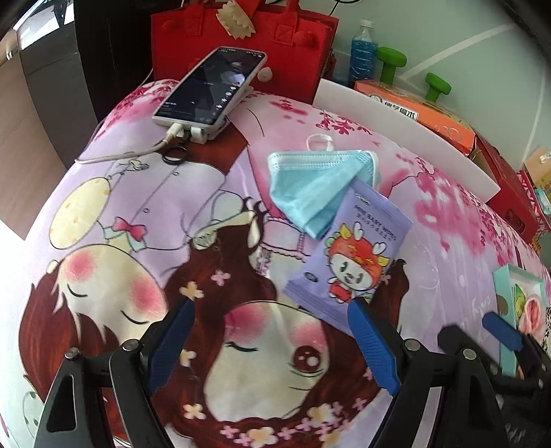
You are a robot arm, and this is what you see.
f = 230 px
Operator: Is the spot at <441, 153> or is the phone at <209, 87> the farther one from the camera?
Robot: The spot at <441, 153>
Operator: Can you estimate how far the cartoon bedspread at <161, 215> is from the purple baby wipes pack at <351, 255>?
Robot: Roughly 13 centimetres
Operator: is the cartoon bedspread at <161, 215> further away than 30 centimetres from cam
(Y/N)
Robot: N
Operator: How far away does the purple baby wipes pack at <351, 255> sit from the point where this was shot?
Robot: Roughly 14 centimetres
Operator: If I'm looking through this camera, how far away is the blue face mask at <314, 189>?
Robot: Roughly 16 centimetres
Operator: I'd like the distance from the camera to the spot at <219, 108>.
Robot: Roughly 20 centimetres
